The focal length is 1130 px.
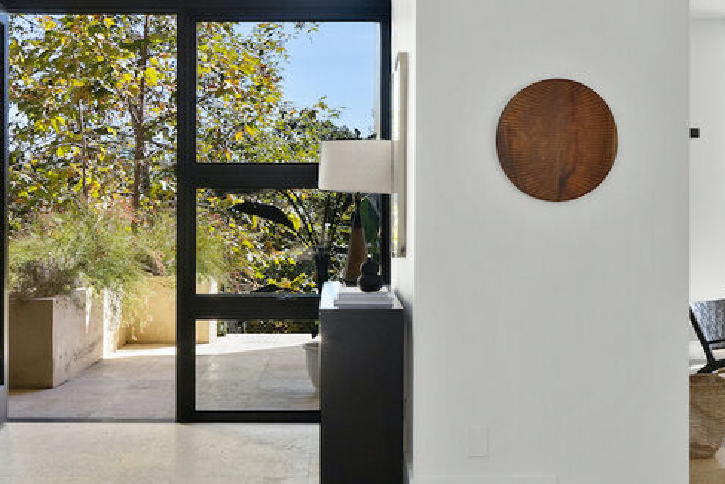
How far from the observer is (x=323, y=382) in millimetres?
4231

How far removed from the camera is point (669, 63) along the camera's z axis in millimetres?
4006

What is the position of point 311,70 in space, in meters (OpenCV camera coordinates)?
(-0.27, -0.89, 5.78)

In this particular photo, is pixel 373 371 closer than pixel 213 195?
Yes

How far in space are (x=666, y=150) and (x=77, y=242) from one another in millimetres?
3643

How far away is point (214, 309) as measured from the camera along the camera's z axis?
5815 millimetres

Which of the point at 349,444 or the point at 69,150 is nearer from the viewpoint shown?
the point at 349,444

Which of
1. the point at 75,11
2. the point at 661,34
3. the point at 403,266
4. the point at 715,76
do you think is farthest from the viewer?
the point at 715,76

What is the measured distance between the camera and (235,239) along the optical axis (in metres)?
5.83

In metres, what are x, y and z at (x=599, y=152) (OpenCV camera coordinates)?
(0.85, -0.32, 4.03)

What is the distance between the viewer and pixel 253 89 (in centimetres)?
579

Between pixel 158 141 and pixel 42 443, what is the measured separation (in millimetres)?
1677

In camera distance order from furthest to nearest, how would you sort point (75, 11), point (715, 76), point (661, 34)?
point (715, 76), point (75, 11), point (661, 34)

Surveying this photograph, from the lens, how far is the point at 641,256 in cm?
405

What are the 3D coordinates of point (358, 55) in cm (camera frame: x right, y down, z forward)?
(-2, -97, 579)

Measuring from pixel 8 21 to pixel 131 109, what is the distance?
82 cm

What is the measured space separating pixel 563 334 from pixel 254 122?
2.34 meters

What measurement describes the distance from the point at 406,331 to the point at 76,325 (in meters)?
2.85

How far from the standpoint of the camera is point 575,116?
402 cm

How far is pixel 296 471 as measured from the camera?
188 inches

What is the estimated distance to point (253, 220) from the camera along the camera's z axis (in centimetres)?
583

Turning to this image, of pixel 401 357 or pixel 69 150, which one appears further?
pixel 69 150

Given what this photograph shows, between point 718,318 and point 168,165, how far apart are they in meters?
3.88
